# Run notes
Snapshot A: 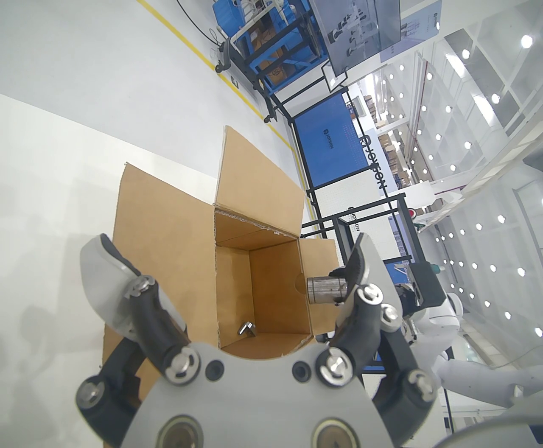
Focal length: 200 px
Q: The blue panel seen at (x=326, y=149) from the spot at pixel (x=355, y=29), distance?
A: ~160 cm
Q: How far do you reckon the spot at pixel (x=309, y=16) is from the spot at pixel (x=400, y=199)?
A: Just about 221 cm.
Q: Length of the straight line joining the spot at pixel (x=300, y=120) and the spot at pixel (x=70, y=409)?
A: It comes to 424 cm.
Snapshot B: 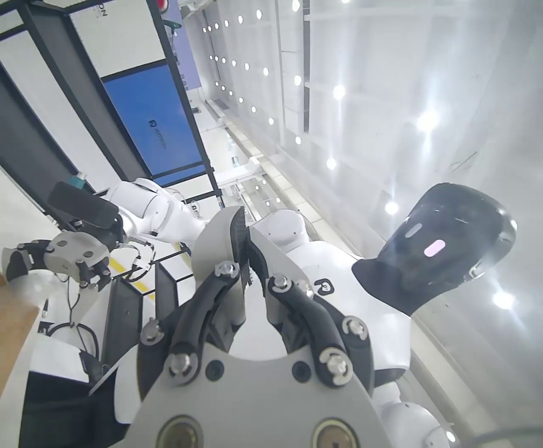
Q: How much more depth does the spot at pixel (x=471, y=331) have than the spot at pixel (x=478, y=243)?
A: The spot at pixel (x=471, y=331) is farther by 232 cm.
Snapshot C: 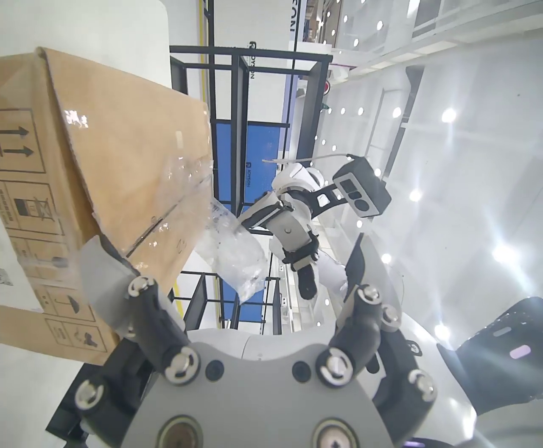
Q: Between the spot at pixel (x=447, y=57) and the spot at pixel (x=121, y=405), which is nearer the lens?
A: The spot at pixel (x=121, y=405), I think.
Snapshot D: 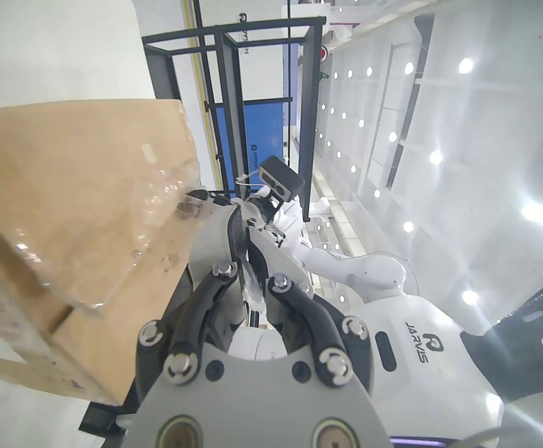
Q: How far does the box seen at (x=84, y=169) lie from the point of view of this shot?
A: Depth: 14 cm.
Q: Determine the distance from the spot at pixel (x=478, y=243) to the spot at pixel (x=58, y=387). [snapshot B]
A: About 115 cm, straight-line.
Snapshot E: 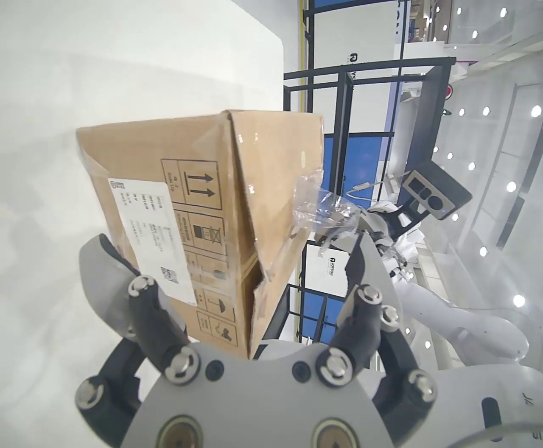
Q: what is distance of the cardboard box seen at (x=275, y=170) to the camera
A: Looks like 16 cm.
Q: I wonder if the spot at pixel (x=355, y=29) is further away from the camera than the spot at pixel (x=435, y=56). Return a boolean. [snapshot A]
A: false
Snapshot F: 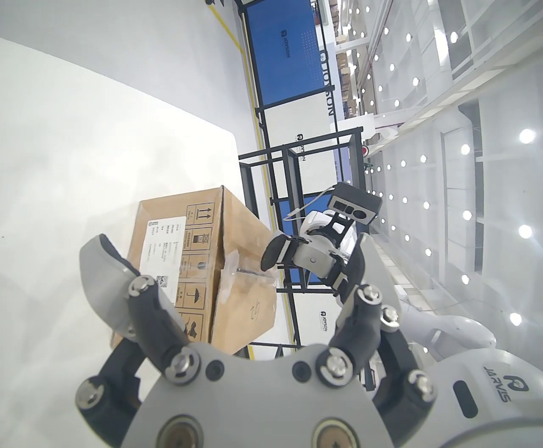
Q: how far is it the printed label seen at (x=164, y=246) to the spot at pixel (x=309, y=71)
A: Just about 335 cm.
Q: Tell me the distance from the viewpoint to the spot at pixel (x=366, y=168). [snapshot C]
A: About 22 cm from the camera.
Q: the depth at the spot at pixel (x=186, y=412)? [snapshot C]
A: Looks like 5 cm.
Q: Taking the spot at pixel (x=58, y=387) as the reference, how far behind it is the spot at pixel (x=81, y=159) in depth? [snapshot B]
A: Roughly 131 cm.
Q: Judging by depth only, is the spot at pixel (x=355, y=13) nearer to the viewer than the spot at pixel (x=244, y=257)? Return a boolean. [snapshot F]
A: false
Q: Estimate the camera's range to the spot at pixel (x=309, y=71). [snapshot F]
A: Roughly 271 cm.
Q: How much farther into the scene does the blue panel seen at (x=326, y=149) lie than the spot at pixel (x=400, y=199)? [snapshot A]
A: About 242 cm.
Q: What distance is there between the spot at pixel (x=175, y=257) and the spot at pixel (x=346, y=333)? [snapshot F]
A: They're about 25 cm apart.
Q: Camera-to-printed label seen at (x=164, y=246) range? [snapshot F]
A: About 29 cm from the camera.
